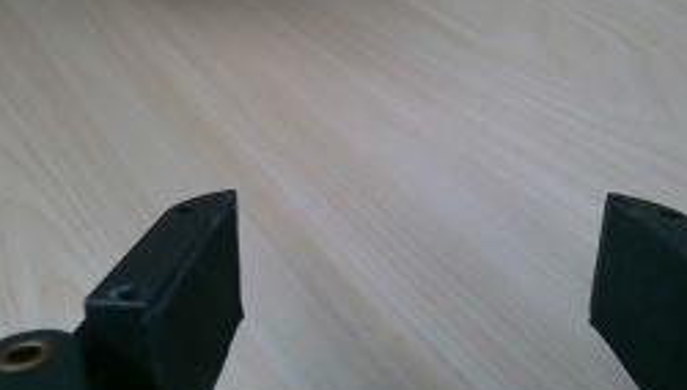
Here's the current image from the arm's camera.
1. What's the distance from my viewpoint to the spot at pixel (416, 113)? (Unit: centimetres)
Estimated at 18.9 cm.
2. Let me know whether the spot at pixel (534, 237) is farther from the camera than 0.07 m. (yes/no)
yes
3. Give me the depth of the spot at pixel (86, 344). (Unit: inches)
2.7 in from the camera.
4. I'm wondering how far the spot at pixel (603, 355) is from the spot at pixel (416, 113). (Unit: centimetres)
Straight line: 9.0 cm.
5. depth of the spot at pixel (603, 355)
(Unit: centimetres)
It's about 13.2 cm away.
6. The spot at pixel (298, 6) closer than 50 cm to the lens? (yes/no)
yes
